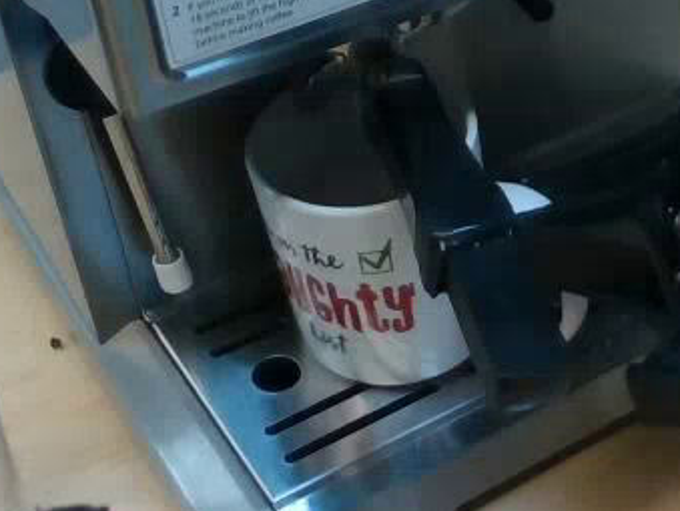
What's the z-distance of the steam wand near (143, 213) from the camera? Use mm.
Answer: around 455 mm
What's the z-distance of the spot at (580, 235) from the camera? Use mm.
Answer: around 370 mm
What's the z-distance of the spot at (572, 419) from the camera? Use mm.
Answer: around 475 mm
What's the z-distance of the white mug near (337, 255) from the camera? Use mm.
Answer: around 421 mm
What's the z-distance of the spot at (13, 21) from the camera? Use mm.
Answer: around 419 mm
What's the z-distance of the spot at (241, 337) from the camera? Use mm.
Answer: around 492 mm
